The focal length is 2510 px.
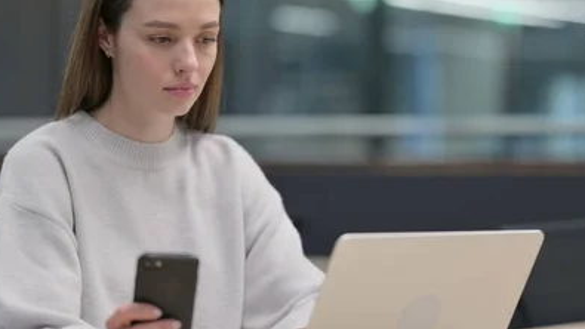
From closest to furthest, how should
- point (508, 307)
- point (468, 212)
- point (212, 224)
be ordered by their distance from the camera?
point (508, 307)
point (212, 224)
point (468, 212)

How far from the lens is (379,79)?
10.9m

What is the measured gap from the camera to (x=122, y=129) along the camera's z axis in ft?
13.1

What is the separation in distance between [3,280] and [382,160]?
6686 millimetres

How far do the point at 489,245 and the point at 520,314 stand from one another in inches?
91.4

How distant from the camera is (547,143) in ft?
36.8

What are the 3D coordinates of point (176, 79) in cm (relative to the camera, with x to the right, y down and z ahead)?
(-17, -13, 379)

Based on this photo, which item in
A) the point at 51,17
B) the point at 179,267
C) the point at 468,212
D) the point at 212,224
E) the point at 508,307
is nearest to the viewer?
the point at 179,267

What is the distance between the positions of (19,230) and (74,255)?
0.39ft

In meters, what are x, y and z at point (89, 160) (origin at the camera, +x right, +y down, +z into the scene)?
(-0.31, -0.01, 3.89)

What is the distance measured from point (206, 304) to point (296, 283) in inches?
7.4

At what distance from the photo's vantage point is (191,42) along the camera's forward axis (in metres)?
3.77

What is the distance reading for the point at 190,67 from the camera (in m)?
3.75

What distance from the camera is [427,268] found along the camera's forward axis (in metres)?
3.16

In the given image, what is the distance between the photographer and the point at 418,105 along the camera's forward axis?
36.5ft

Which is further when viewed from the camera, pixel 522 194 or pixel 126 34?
pixel 522 194

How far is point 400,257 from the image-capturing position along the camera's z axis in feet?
10.2

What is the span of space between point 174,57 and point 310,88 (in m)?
6.93

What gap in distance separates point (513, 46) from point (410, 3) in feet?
2.45

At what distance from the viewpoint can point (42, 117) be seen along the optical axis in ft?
26.8

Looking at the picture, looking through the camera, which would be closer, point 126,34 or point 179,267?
point 179,267

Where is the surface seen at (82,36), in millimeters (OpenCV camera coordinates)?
(-331, -202, 3954)
